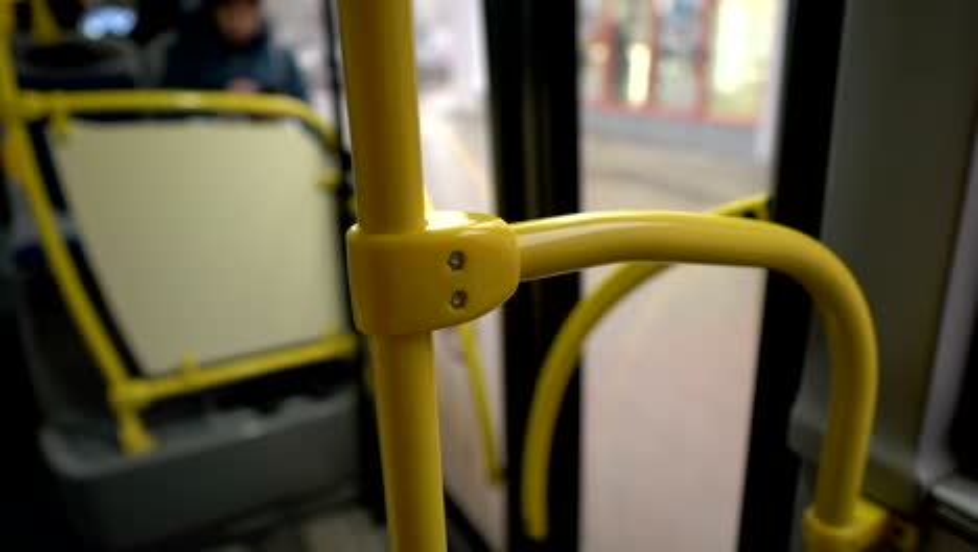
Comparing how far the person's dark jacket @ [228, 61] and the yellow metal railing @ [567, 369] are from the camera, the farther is the person's dark jacket.
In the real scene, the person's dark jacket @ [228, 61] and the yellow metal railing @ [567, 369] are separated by 83.2in, point to point.
